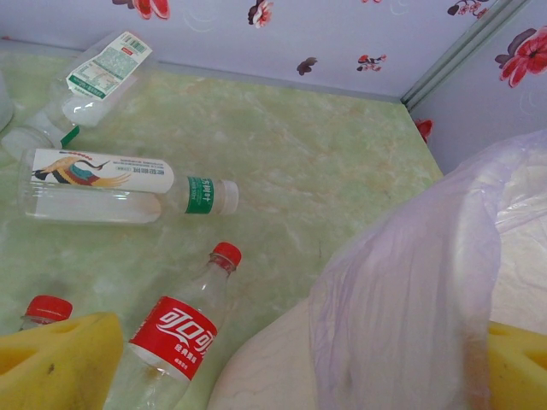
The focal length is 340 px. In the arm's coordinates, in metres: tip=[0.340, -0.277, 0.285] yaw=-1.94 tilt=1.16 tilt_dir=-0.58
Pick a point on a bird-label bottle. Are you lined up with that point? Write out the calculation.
Bird-label bottle: pixel (65, 185)
Going straight down, the gripper lands at: (147, 389)
Gap right in the picture ≈ -0.111 m
Gap up in the picture ≈ 0.145 m
Picture right, in the arm's axes = (cos(yaw), sin(yaw)) = (cos(-1.94), sin(-1.94)) = (-0.361, -0.933)
Picture up, in the arm's axes = (-sin(yaw), cos(yaw)) = (0.933, -0.361)
Move = gap right × picture right + gap up × picture up = -0.111 × (-0.361, -0.933) + 0.145 × (0.933, -0.361) = (0.175, 0.051) m
New position = tip + move = (0.340, -0.277) + (0.175, 0.051) = (0.515, -0.226) m
Distance to move = √(0.175² + 0.051²) = 0.182 m
Lined up (within 0.02 m)? 0.182 ≥ 0.02, so no
